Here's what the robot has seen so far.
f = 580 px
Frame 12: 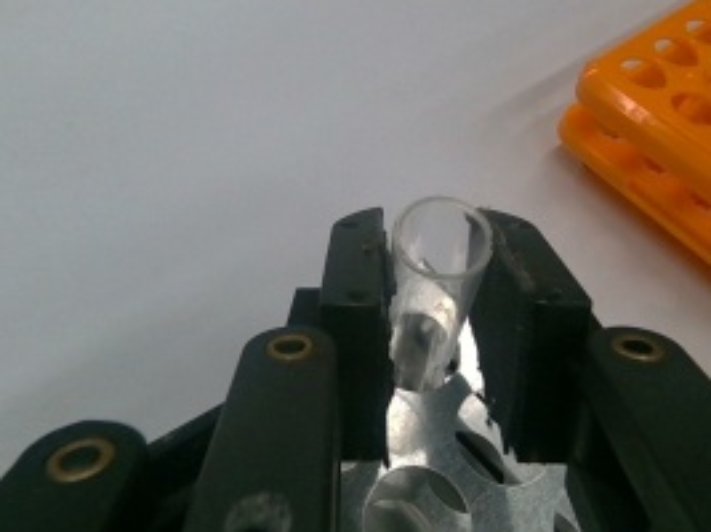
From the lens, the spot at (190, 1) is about 11 inches away.
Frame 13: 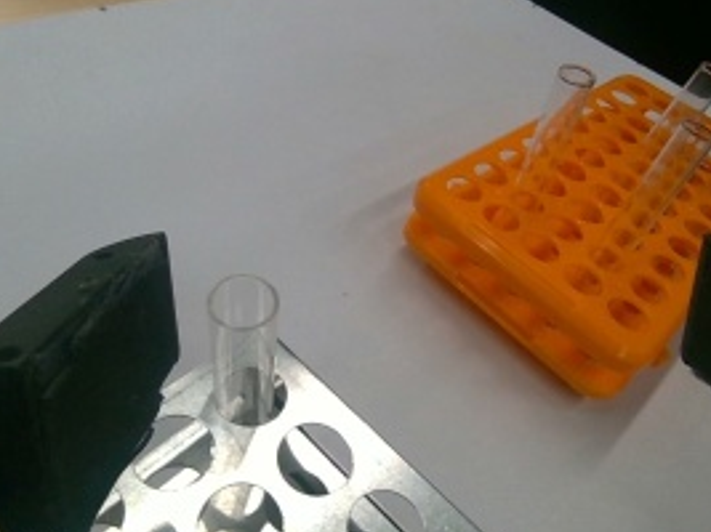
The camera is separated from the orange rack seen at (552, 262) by 10 inches.
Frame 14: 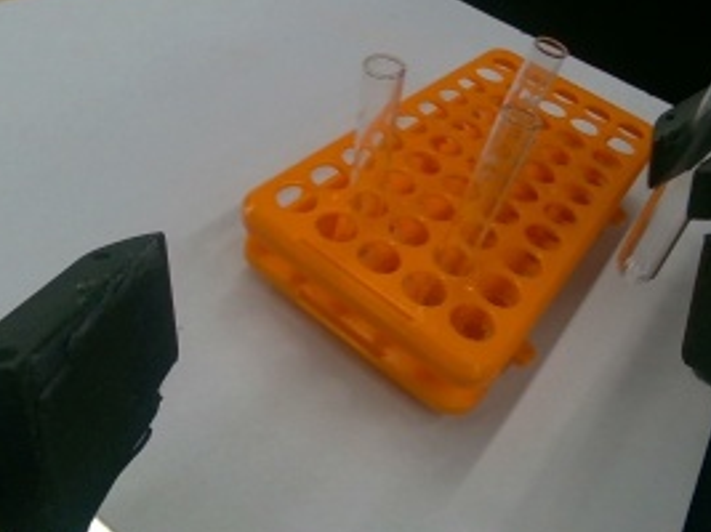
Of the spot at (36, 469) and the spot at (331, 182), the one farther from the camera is the spot at (331, 182).
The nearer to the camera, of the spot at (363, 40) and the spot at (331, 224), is the spot at (331, 224).
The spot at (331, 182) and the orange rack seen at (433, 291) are 3 inches apart.
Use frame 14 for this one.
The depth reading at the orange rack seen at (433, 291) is 9 inches.
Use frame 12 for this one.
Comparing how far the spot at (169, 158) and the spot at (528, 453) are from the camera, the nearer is the spot at (528, 453).
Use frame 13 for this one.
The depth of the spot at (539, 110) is 17 inches.
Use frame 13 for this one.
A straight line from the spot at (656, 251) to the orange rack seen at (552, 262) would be 2 inches long.
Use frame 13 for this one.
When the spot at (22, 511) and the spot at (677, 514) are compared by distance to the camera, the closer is the spot at (22, 511).
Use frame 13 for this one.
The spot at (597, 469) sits 10 inches from the camera.
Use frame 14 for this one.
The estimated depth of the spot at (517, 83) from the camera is 10 inches.
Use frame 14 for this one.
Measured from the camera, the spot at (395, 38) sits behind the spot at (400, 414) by 9 inches.
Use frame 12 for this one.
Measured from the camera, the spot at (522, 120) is 10 inches away.
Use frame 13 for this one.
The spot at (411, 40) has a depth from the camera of 18 inches.
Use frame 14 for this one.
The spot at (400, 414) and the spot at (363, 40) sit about 12 inches from each other.
